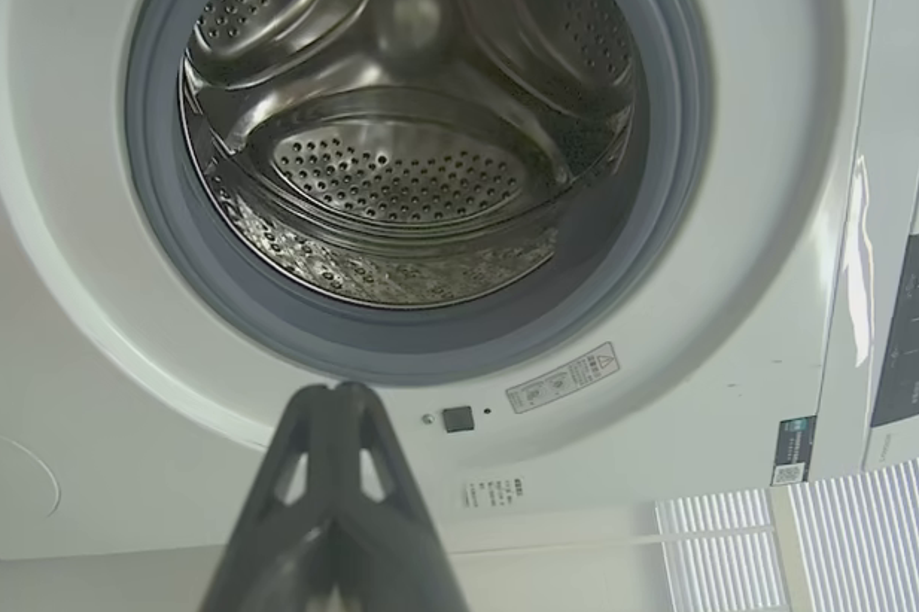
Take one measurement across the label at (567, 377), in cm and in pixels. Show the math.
True span ≈ 8.3 cm
Edges: (510, 405), (615, 355)
Span in pixels = √((615 - 510)² + (405 - 355)²) = 116 px
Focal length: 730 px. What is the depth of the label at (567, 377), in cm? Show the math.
Distance = focal length × true span / span in pixels = 730 × 8.3 / 116 = 52.2 cm
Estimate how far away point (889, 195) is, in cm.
41.6
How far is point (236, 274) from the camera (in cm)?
50.9
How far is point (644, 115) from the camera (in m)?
0.41
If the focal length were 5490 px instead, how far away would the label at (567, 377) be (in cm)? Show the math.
Distance = focal length × true span / span in pixels = 5490 × 8.3 / 116 = 392.8 cm
